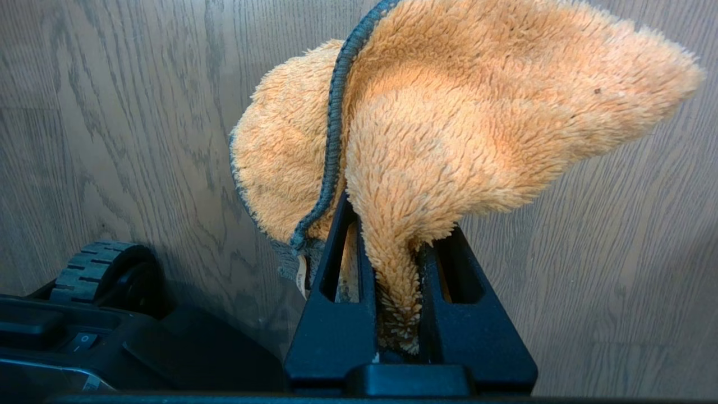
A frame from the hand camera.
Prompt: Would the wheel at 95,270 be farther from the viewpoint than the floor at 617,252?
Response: no

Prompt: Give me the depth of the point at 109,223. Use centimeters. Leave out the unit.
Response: 51.4

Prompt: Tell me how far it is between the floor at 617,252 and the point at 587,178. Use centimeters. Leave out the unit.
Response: 12.5

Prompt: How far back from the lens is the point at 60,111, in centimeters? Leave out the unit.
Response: 46.5

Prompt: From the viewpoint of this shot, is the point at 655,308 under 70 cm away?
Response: yes

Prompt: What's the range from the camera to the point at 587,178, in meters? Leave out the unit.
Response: 0.466

